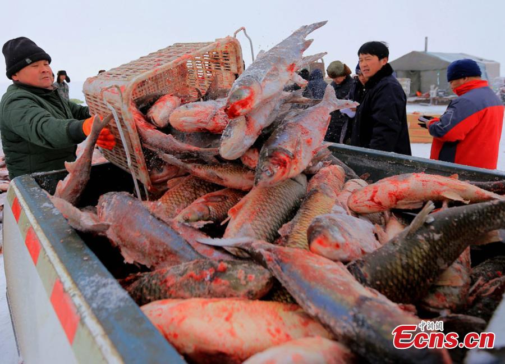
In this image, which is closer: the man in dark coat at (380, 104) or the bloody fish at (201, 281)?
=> The bloody fish, I think.
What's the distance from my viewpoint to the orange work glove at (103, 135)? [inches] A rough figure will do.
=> It's about 83 inches away.
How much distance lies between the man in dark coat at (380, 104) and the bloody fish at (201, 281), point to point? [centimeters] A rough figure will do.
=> The distance is about 194 centimeters.
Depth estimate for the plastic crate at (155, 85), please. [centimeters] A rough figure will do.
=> Estimated at 235 centimeters.
